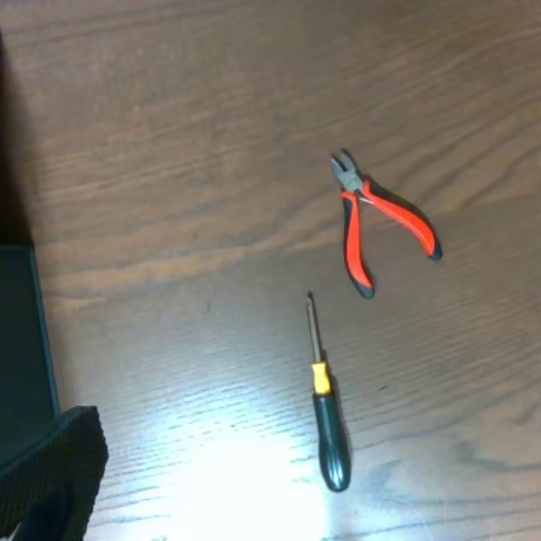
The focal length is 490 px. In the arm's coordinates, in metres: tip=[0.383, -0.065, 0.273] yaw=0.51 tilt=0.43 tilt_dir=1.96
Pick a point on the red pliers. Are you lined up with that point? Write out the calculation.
Red pliers: pixel (358, 185)
Where the gripper would land: (313, 313)
Offset right in the image ≈ 0.033 m
Offset up in the image ≈ 0.097 m
Image right, in the arm's axes = (cos(yaw), sin(yaw)) = (cos(0.51), sin(0.51)) = (0.873, 0.488)
Image up, in the arm's axes = (-sin(yaw), cos(yaw)) = (-0.488, 0.873)
Move = offset right × image right + offset up × image up = 0.033 × (0.873, 0.488) + 0.097 × (-0.488, 0.873) = (-0.019, 0.101) m
New position = tip + move = (0.383, -0.065) + (-0.019, 0.101) = (0.364, 0.036) m
Distance to move = √((-0.019)² + 0.101²) = 0.103 m
Lined up (within 0.02 m)? 0.103 ≥ 0.02, so no
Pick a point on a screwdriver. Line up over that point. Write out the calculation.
Screwdriver: pixel (334, 445)
Where the gripper would land: (313, 313)
Offset right in the image ≈ 0.016 m
Offset up in the image ≈ -0.099 m
Image right, in the arm's axes = (cos(yaw), sin(yaw)) = (cos(0.51), sin(0.51)) = (0.873, 0.488)
Image up, in the arm's axes = (-sin(yaw), cos(yaw)) = (-0.488, 0.873)
Move = offset right × image right + offset up × image up = 0.016 × (0.873, 0.488) + (-0.099) × (-0.488, 0.873) = (0.062, -0.079) m
New position = tip + move = (0.383, -0.065) + (0.062, -0.079) = (0.445, -0.144) m
Distance to move = √(0.062² + (-0.079)²) = 0.100 m
Lined up already (within 0.02 m)? 0.100 ≥ 0.02, so no
